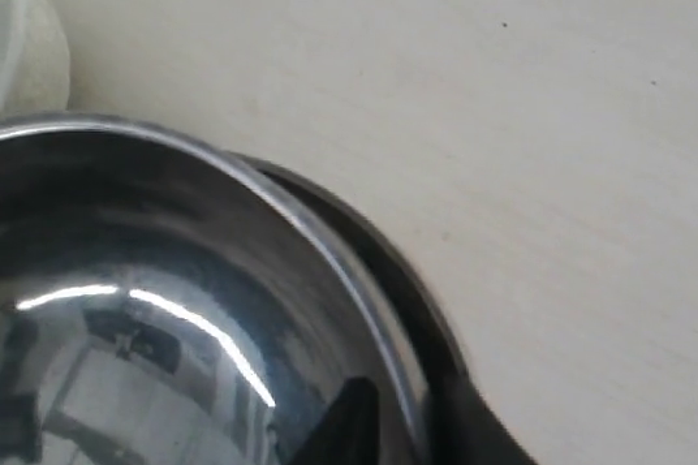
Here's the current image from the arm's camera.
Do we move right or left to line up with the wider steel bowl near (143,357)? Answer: Left.
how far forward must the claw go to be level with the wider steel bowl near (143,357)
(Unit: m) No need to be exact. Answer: 0.03 meters.
